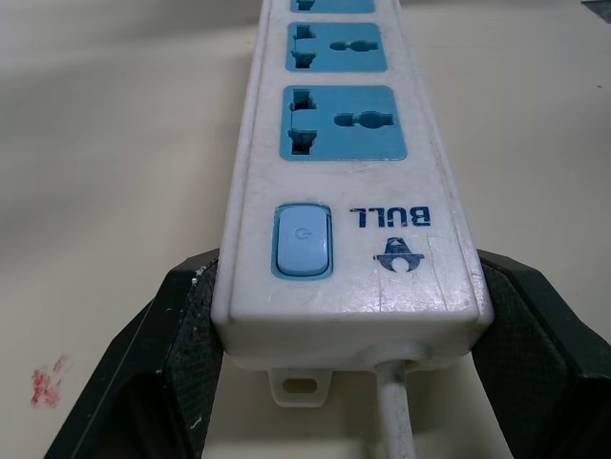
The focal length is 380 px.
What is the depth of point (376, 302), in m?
0.073
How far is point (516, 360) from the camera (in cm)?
6.7
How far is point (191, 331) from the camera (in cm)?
6.7
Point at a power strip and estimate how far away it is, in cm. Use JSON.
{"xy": [350, 270], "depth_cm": 7.7}
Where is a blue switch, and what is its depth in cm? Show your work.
Location: (302, 233)
Endpoints: (274, 241), (329, 241)
Apparent size = 329 − 274 = 55 px
True size ≈ 1.2 cm
Distance from the camera = focal length × true size / apparent size = 380 × 1.2 / 55 = 8.3 cm
